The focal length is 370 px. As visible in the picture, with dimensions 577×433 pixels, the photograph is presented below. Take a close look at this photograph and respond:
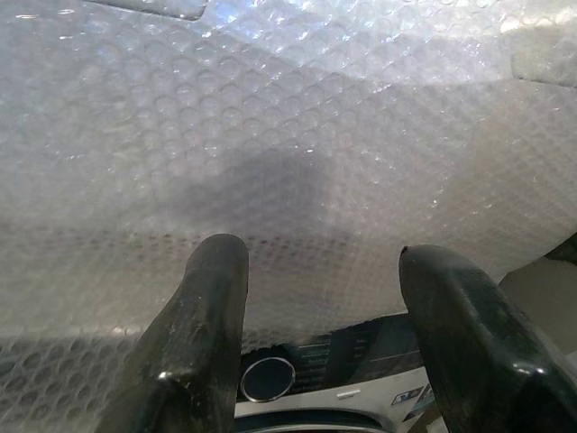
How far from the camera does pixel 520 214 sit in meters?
0.255

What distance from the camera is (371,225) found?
220 millimetres

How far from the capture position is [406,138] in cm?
18.4

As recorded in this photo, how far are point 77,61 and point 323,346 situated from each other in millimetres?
285

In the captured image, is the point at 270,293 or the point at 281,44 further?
the point at 270,293

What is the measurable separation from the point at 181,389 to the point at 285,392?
363 mm

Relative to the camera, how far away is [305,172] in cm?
18.4

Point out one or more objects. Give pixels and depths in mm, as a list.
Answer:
- bubble wrap [298, 135]: 170 mm

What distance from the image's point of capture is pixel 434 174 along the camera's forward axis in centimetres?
20.5

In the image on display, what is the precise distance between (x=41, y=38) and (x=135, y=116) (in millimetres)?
39

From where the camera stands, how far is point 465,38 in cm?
16.5

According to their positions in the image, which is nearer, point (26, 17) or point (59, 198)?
point (26, 17)

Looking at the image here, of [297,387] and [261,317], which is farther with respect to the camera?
[297,387]

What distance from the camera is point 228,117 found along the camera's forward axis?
15.8 centimetres

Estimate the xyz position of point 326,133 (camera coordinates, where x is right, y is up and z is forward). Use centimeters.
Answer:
(1.7, 3.9, 17.2)

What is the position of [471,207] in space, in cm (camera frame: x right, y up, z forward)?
(11.6, 0.5, 23.4)

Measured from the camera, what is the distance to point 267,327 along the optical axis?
0.281 meters

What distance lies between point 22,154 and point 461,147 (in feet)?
0.688
